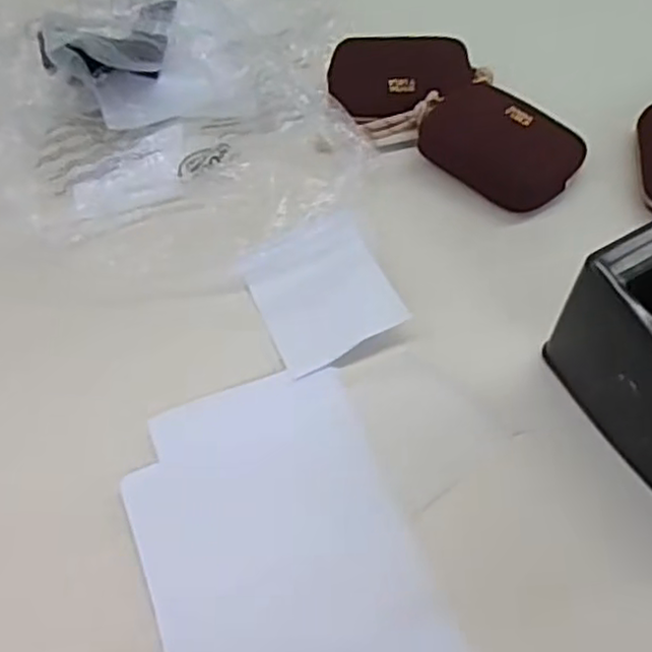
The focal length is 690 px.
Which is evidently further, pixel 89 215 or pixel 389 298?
pixel 89 215

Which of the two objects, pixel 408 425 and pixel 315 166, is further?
pixel 315 166

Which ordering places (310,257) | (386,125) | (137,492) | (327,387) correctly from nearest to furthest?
(137,492)
(327,387)
(310,257)
(386,125)

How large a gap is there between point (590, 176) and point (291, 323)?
0.795 ft

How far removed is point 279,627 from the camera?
0.352 meters

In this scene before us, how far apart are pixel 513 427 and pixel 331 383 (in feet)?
0.370

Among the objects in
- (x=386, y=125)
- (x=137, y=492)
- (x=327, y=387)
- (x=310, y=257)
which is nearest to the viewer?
(x=137, y=492)

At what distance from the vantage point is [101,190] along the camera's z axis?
1.766 feet

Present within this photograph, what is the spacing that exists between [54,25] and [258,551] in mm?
445

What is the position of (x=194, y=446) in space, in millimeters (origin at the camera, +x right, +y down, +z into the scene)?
(-78, 72, 411)

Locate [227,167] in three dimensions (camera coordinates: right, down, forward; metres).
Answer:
(-0.075, -0.122, 0.535)

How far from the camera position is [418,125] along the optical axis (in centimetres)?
52.9

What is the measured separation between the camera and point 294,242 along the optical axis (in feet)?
1.617

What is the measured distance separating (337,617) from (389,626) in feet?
0.089

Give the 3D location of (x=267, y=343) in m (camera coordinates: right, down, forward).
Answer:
(-0.038, 0.012, 0.455)

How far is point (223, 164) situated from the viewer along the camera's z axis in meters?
0.537

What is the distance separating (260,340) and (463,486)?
0.161m

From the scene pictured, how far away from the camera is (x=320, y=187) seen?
0.521m

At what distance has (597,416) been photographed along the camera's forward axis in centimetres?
39.1

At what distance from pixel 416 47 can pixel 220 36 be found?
0.178 m

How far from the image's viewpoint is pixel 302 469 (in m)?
0.403

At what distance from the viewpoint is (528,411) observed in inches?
15.87

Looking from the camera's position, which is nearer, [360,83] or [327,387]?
[327,387]
